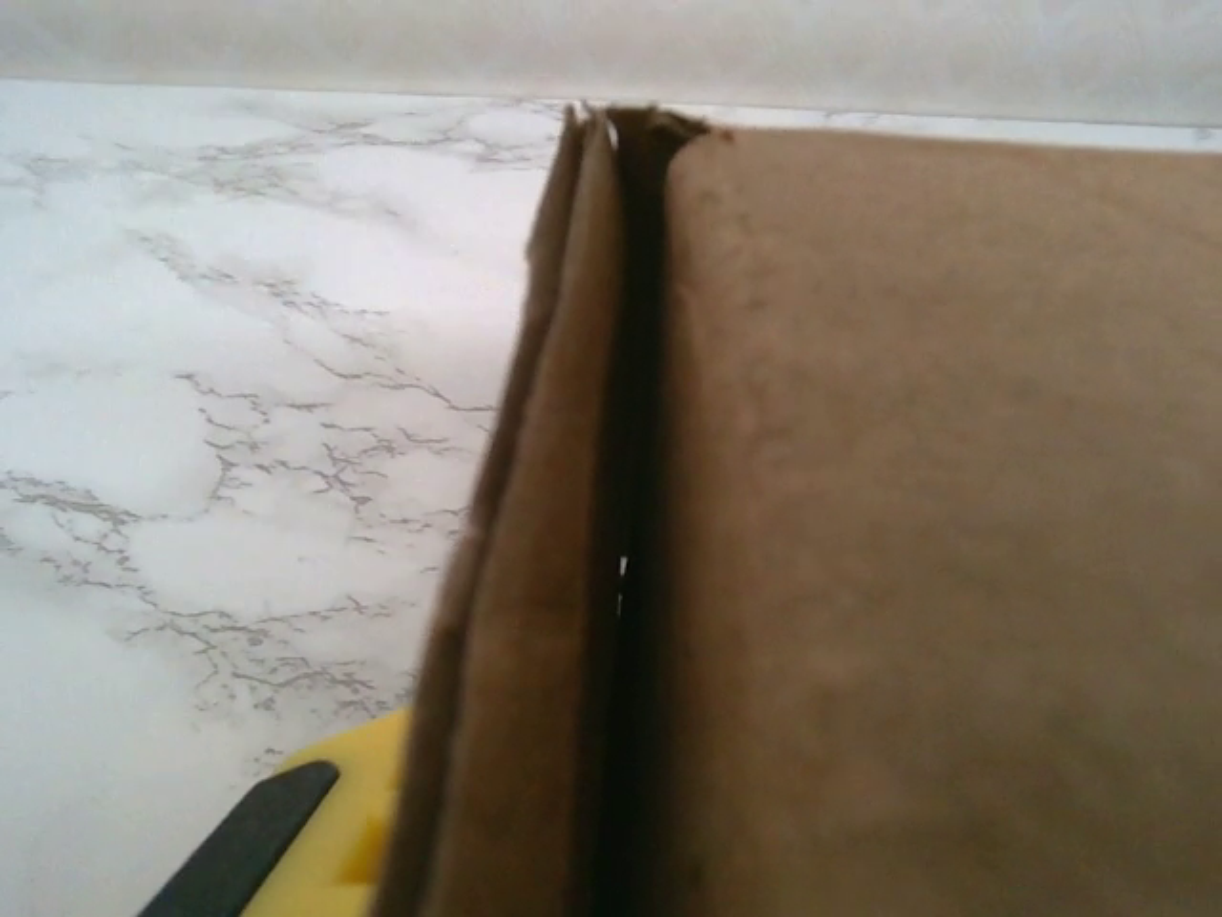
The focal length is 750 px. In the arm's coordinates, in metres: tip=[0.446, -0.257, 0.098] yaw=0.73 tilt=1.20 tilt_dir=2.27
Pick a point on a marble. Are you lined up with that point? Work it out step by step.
Marble: at (260, 287)
Where the gripper would land if it went straight down: (579, 840)
Error right in the image ~ -0.121 m
Error up in the image ~ 0.171 m
Image right, in the arm's axes = (cos(yaw), sin(yaw)) = (cos(0.73), sin(0.73)) = (0.745, 0.667)
Image up, in the arm's axes = (-sin(yaw), cos(yaw)) = (-0.667, 0.745)
Move = error right * image right + error up * image up = -0.121 * (0.745, 0.667) + 0.171 * (-0.667, 0.745) = (-0.204, 0.047) m
Target = tip + move = (0.446, -0.257) + (-0.204, 0.047) = (0.242, -0.210) m
Length of the move = sqrt((-0.204)**2 + 0.047**2) = 0.209 m
Lined up (within 0.02 m)? 0.209 >= 0.02, so no
